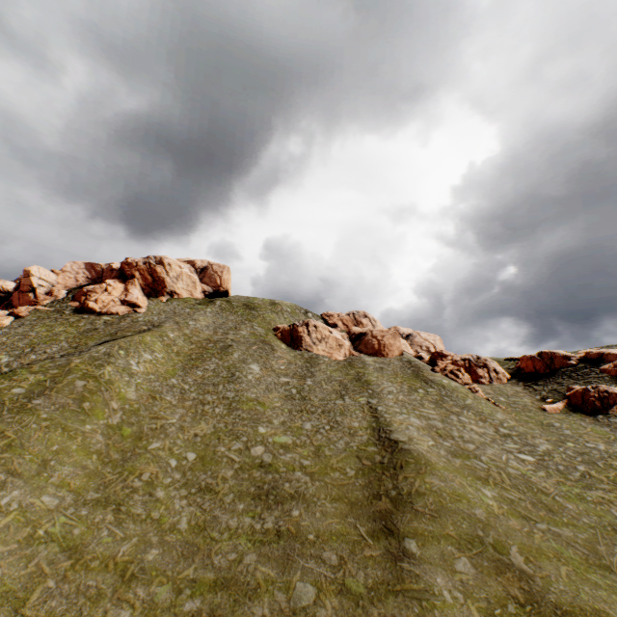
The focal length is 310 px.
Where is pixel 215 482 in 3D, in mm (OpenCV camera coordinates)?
(-7186, 13441, 23828)

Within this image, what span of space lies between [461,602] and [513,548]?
5.42m

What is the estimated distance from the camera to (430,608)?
14555mm

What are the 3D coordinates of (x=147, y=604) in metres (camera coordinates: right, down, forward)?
(-7.87, 14.54, 15.13)

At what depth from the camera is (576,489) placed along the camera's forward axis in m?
24.3

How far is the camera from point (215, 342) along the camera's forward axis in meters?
53.0

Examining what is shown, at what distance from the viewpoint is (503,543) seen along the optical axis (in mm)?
18203

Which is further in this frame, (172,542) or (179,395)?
(179,395)

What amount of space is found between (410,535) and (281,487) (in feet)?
31.3

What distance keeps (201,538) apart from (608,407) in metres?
47.1

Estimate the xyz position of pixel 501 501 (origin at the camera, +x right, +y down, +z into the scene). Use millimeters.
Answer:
(13755, 13755, 21953)

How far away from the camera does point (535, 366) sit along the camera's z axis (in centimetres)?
5294

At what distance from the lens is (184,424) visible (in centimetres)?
3073

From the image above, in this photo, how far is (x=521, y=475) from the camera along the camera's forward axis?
25.5 meters

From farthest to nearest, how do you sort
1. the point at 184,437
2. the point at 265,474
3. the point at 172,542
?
the point at 184,437 > the point at 265,474 > the point at 172,542

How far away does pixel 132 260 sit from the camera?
235ft

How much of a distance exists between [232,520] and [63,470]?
12751 mm

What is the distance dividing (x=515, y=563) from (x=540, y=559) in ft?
5.31

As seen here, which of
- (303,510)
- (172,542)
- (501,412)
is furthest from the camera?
(501,412)

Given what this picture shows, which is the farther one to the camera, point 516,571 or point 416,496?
point 416,496

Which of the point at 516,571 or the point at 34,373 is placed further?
the point at 34,373

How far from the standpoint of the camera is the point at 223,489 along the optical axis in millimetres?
23203

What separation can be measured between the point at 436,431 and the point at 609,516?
501 inches
